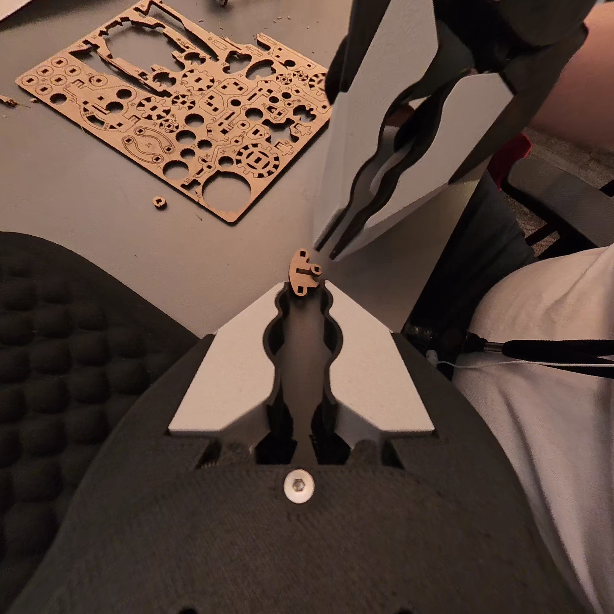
Q1. Hey, which is nearer the camera, the point at x=70, y=583 or the point at x=589, y=65?
A. the point at x=589, y=65 B. the point at x=70, y=583
A1. B

Q2. Work out which of the point at x=244, y=423 and the point at x=51, y=147 is closer to the camera.
A. the point at x=244, y=423 B. the point at x=51, y=147
A2. A

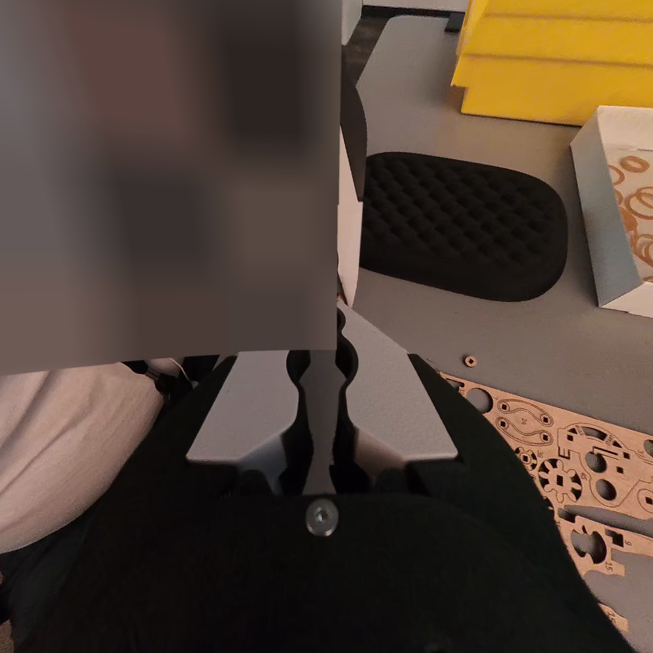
Q3. Hey, which is nearer the camera, the point at x=304, y=491 or the point at x=508, y=35?
A. the point at x=304, y=491 B. the point at x=508, y=35
A3. A

Q4. Work out which of the point at x=88, y=403 and the point at x=551, y=346 is closer to the camera.
A. the point at x=551, y=346 B. the point at x=88, y=403
A4. A

